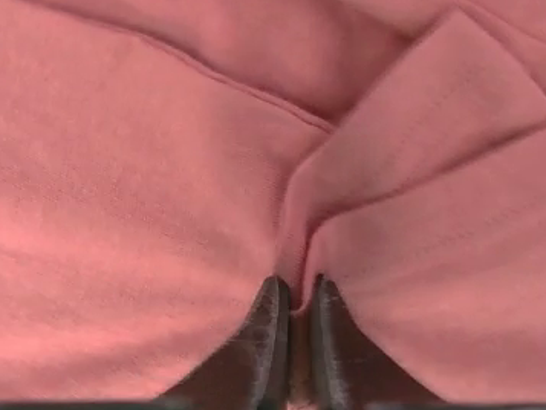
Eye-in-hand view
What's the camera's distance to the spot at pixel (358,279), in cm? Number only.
14.6
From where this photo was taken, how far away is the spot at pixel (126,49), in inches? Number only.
5.3
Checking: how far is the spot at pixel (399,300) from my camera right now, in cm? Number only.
14.9
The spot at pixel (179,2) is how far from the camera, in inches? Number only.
5.2
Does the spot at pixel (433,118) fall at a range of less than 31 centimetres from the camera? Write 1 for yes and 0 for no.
1
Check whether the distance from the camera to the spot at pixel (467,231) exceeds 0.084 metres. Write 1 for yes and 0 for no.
1
